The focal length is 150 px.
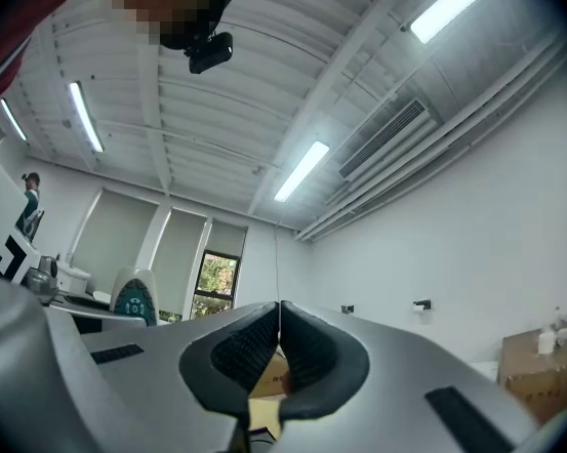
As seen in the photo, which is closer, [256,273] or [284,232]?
[256,273]

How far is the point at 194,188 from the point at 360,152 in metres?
3.426

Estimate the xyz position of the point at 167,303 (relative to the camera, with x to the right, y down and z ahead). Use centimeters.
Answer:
(-238.5, 162.5, 256.2)

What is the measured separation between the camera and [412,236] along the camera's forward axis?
1882 millimetres

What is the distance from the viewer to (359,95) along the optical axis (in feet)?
4.688

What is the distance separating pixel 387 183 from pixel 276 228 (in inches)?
112.14

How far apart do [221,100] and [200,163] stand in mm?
1332

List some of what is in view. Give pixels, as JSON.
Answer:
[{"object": "remote control", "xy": [137, 298]}]

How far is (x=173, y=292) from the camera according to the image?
8.868 ft

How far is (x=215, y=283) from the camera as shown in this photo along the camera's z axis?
10.420 feet

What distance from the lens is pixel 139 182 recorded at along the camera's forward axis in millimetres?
2734

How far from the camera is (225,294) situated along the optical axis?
3165 millimetres

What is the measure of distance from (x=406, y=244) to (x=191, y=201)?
448.5 centimetres

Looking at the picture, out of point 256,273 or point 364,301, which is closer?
point 364,301

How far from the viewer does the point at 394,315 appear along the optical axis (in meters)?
1.778

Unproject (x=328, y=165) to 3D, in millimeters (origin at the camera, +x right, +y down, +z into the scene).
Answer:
(773, -1036, 2490)

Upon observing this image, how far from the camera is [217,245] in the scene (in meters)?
3.491

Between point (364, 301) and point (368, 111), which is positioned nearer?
point (368, 111)
